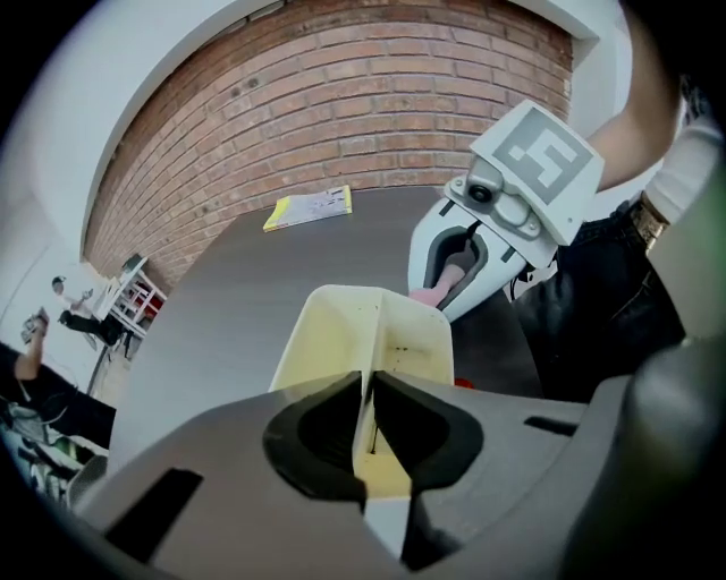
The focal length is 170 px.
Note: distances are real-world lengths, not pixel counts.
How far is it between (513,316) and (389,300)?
19.5cm

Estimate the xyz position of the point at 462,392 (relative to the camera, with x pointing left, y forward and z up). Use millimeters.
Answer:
(-44, 63, -48)

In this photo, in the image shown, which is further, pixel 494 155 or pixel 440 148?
pixel 440 148

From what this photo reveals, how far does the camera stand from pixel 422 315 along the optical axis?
0.446 ft

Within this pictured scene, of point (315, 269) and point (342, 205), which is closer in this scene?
point (315, 269)

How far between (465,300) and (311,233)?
374mm

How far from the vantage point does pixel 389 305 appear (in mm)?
133

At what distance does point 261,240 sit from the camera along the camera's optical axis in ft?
1.41

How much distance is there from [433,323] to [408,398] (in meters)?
0.08

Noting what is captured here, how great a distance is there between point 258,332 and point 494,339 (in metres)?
0.33

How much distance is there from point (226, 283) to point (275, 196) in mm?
433

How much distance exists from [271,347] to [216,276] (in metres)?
0.31

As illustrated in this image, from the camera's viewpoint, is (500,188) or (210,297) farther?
(210,297)

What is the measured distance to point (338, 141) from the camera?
0.45 metres

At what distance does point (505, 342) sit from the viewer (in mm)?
171

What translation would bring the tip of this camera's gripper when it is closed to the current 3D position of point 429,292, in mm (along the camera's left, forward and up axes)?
(-46, 29, 48)

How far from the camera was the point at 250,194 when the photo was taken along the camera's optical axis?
572 millimetres

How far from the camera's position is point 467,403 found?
54 millimetres

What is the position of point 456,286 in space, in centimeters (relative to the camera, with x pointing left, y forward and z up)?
(-7.9, 13.7, 0.0)

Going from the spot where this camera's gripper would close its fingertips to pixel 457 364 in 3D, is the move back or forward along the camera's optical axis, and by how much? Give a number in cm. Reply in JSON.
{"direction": "forward", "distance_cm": 6.0}

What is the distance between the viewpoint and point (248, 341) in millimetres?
230

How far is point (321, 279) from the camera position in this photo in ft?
0.96

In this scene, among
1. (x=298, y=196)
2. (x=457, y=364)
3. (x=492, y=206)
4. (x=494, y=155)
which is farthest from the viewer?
(x=298, y=196)

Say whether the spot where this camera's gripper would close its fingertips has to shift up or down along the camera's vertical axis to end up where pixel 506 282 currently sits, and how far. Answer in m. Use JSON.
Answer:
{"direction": "up", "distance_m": 0.056}

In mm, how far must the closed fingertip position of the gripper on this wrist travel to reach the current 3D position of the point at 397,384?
28

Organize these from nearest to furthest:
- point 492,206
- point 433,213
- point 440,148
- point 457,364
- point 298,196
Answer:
point 492,206, point 433,213, point 457,364, point 440,148, point 298,196

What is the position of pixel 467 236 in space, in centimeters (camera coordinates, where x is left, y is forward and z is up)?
(-8.9, 13.1, 4.3)
